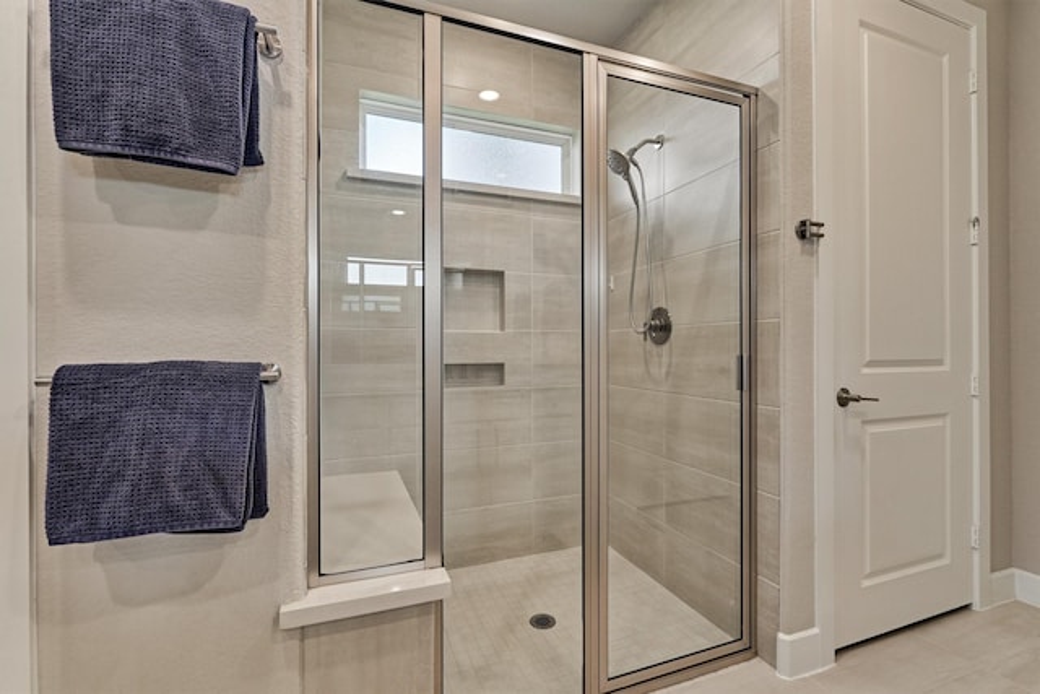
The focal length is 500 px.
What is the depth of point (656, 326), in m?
1.932
